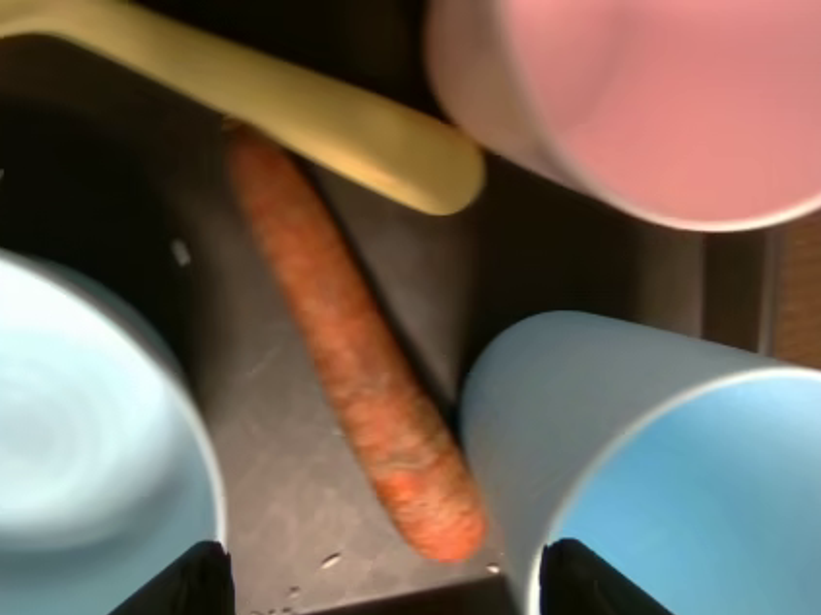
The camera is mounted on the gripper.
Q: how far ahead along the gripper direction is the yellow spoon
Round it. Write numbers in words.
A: nine centimetres
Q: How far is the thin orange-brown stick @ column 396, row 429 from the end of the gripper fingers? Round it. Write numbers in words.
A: seven centimetres
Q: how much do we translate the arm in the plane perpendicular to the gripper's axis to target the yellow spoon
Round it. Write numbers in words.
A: zero centimetres right / five centimetres up
